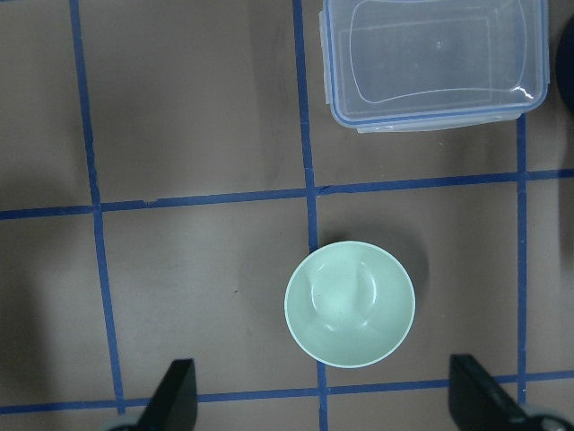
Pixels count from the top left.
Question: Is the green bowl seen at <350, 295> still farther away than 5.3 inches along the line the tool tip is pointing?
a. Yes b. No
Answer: a

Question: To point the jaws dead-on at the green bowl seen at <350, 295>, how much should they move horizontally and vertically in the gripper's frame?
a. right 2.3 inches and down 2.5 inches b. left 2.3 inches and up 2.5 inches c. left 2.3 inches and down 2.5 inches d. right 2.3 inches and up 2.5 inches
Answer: a

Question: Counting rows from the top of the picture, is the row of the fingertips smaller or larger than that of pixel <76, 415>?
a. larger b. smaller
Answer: b

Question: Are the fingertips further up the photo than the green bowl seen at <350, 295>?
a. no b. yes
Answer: a

